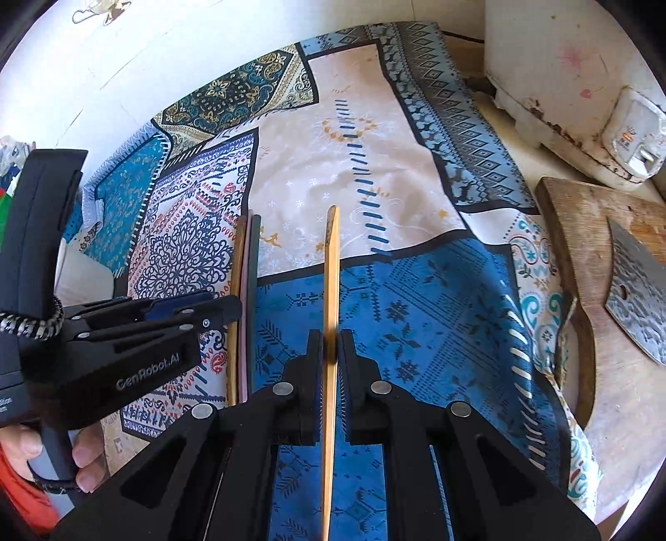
Measured from the camera, the patchwork cloth at column 416, row 291 is one hundred fifty-three millimetres away.
In camera coordinates, the light bamboo chopstick at column 331, row 283 has a depth of one hundred twenty-nine millimetres.
The trio at column 245, row 266 appears at a camera distance of one hundred eighty-two millimetres.
The distance from the camera to point column 233, row 212 is two hundred eleven millimetres.
Point column 441, row 90 appears at a camera distance of two hundred six millimetres.
The distance from the camera to point column 185, row 296 is one hundred sixty-one millimetres.
In this image, the depth of point column 485, row 427 is roughly fifty-three millimetres.
Point column 303, row 118 has a depth from the camera of two hundred forty-two millimetres.
